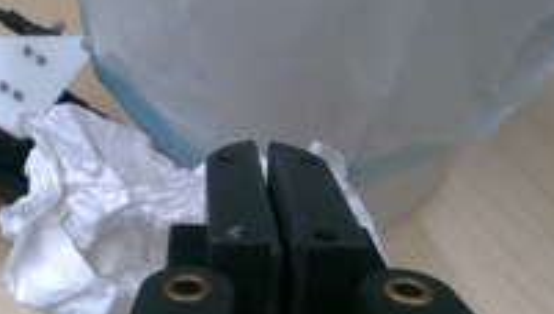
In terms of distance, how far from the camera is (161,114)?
24.4cm

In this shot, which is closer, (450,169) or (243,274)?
(243,274)

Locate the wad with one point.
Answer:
(89, 216)

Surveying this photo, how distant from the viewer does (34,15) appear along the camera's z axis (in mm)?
472

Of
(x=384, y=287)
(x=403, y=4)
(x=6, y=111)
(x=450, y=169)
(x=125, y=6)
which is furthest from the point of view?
(x=450, y=169)

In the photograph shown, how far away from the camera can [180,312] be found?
6.6 centimetres

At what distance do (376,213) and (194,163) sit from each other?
0.123 m

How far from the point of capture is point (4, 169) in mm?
288

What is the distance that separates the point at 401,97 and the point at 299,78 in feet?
0.125

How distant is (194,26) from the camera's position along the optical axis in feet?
0.644

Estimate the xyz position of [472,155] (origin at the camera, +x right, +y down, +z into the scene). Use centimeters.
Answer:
(12.9, -0.1, 42.0)

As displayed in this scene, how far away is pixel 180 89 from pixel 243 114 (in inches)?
1.07

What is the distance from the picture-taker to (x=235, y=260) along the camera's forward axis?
0.078 metres

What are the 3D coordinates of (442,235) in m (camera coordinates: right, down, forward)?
(0.100, 0.048, 0.383)

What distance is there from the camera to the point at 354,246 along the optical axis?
0.258ft

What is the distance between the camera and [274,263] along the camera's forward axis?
7.9 cm

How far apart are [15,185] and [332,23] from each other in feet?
0.629

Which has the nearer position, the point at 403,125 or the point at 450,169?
the point at 403,125
